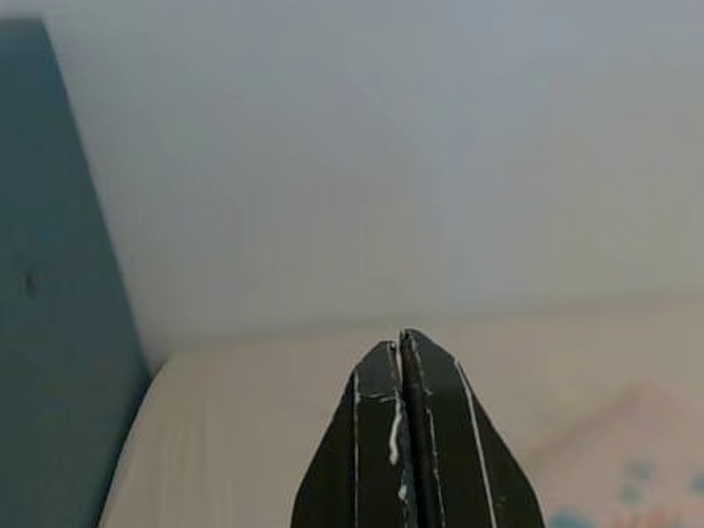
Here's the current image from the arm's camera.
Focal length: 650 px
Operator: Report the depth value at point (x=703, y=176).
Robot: 89.4 centimeters
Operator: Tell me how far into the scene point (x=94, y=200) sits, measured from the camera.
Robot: 79.3 centimeters
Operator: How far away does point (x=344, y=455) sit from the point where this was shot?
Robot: 8.2 centimeters
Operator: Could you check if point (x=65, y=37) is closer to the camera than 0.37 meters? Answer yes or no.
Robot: no
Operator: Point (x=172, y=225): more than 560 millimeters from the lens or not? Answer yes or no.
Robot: yes
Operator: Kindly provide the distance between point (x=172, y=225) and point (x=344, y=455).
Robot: 79.4 centimeters
